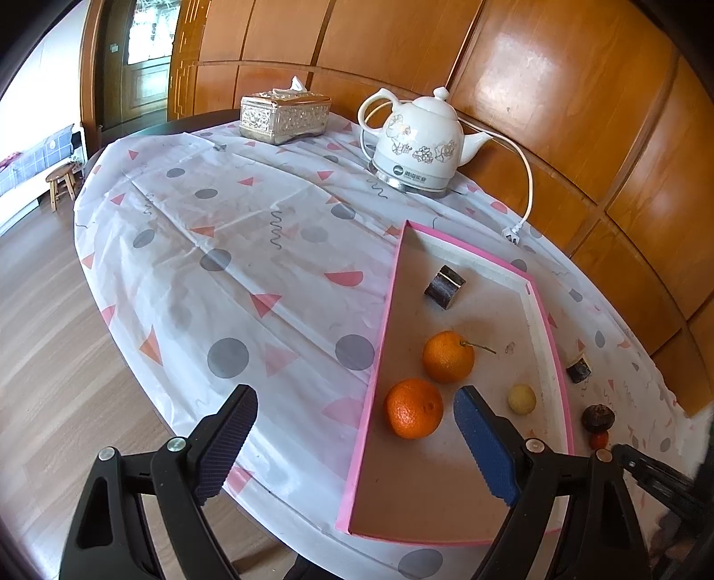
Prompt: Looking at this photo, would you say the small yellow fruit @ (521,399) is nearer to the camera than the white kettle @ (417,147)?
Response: Yes.

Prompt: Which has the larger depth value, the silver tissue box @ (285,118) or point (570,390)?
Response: The silver tissue box @ (285,118).

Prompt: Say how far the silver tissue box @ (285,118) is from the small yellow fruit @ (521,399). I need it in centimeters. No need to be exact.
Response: Approx. 58 cm.

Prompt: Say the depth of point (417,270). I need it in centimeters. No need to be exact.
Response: Approx. 29 cm.

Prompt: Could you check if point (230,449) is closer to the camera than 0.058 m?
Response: No.

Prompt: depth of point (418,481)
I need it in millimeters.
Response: Approx. 155 mm.

